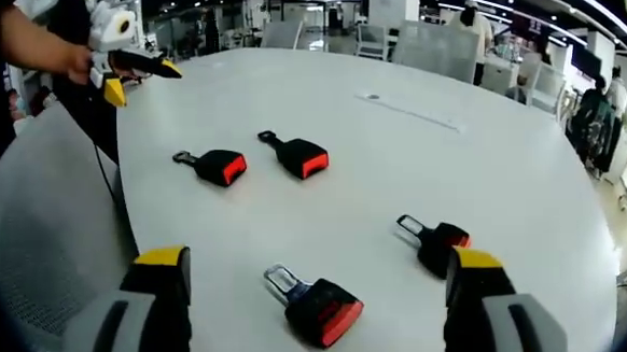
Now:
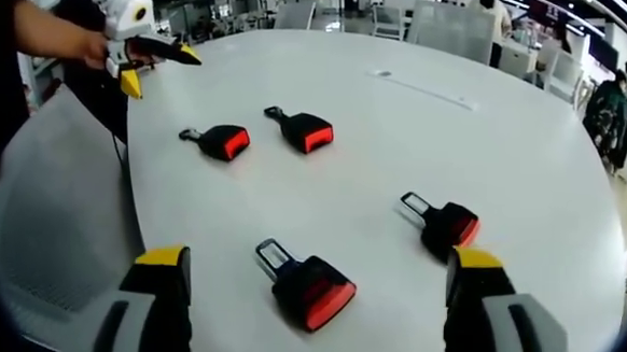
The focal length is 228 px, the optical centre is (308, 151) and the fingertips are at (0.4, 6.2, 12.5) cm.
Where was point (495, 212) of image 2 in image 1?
[483, 228]
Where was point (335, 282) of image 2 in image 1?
[344, 301]
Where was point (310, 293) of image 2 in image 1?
[323, 313]
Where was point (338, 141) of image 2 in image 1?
[333, 166]
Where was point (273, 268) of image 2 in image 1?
[282, 292]
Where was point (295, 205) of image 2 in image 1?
[296, 230]
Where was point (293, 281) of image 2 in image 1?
[304, 303]
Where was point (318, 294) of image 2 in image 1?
[330, 313]
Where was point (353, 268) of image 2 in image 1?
[359, 287]
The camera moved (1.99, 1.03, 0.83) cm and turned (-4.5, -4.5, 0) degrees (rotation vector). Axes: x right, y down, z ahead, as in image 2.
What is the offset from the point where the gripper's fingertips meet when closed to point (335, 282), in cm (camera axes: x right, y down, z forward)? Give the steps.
Same point in image 1: (344, 301)
Lens distortion: too large to triangulate
Estimated depth: about 14.0 cm
Right of the camera: about 1.9 cm
Down from the camera: about 9.2 cm
Offset = (right, down, depth) - fingertips = (1.9, 9.2, 14.0) - (0.4, 6.2, 12.5) = (1.5, 3.0, 1.5) cm
Between the fingers? no
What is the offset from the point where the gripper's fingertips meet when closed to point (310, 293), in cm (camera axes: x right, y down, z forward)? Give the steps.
Same point in image 1: (323, 313)
Lens distortion: too large to triangulate
Estimated depth: about 13.3 cm
Right of the camera: about 0.1 cm
Down from the camera: about 9.7 cm
Offset = (right, down, depth) - fingertips = (0.1, 9.7, 13.3) - (0.4, 6.2, 12.5) = (-0.3, 3.5, 0.8) cm
Between the fingers? no
